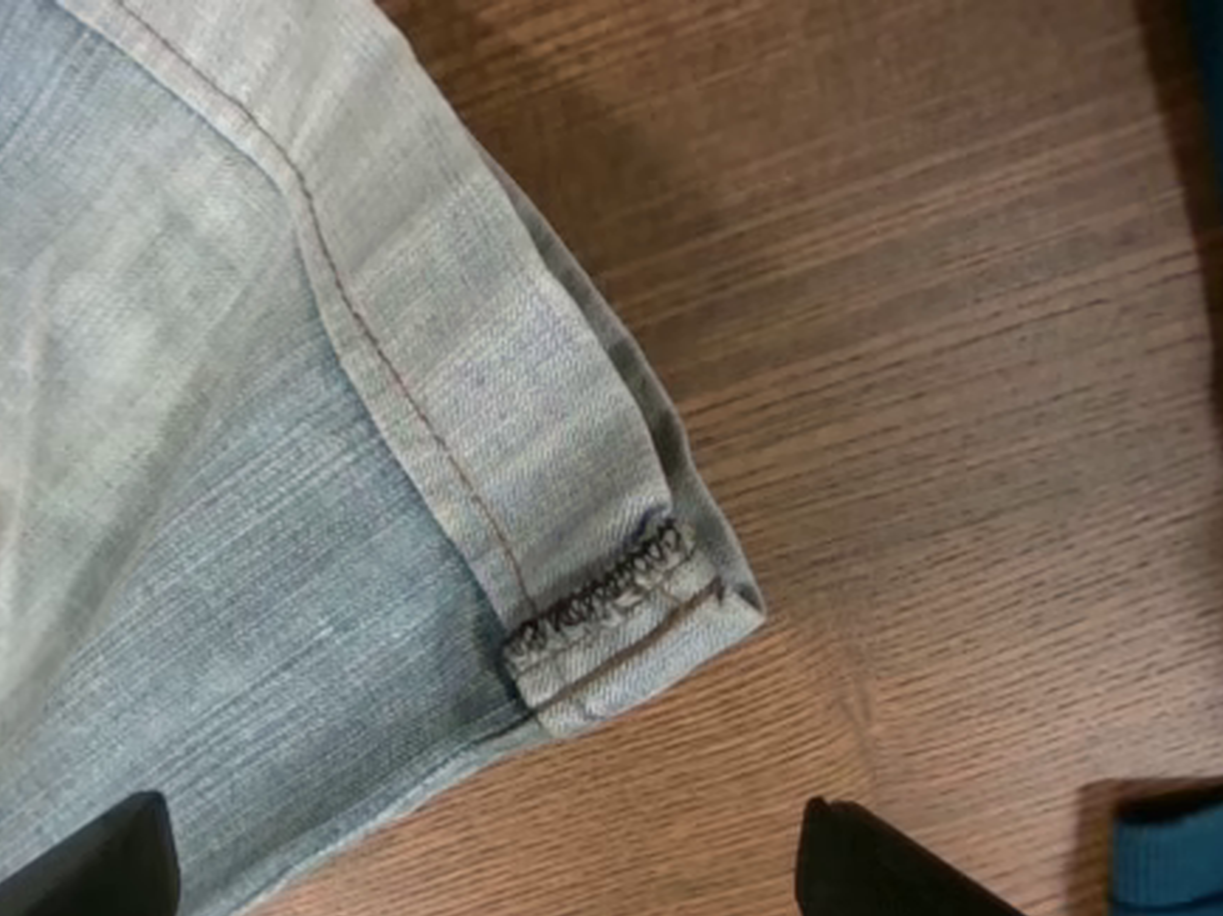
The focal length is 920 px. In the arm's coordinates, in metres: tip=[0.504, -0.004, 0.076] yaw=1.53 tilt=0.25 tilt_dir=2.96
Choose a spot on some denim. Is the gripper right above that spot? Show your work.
Denim: at (156, 480)
Where the gripper would land: (493, 616)
Error right in the picture ~ -0.063 m
Error up in the picture ~ 0.024 m
Picture right, in the arm's axes = (cos(yaw), sin(yaw)) = (cos(1.53), sin(1.53)) = (0.041, 0.999)
Picture up, in the arm's axes = (-sin(yaw), cos(yaw)) = (-0.999, 0.041)
Move = error right * picture right + error up * picture up = -0.063 * (0.041, 0.999) + 0.024 * (-0.999, 0.041) = (-0.027, -0.062) m
Target = tip + move = (0.504, -0.004) + (-0.027, -0.062) = (0.477, -0.066) m
Length of the move = sqrt((-0.027)**2 + (-0.062)**2) = 0.068 m
Lined up (within 0.02 m)? 0.068 >= 0.02, so no
